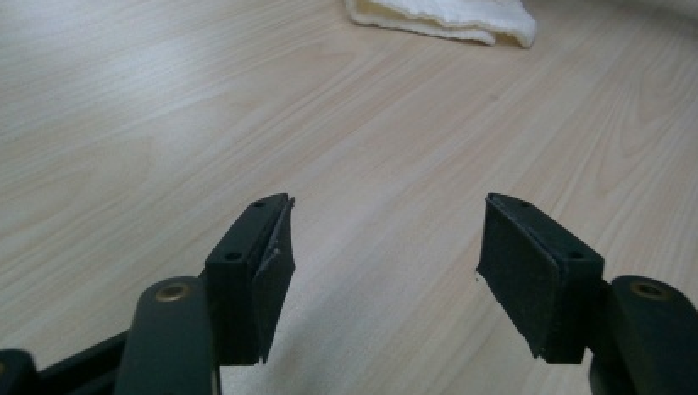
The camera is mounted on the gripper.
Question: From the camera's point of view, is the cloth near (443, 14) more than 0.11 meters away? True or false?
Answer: true

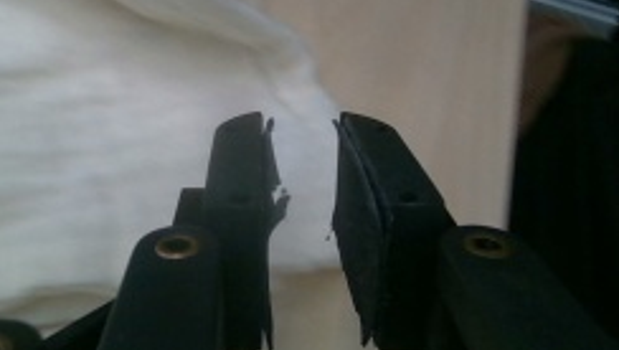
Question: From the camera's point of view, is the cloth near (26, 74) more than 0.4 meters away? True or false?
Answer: false

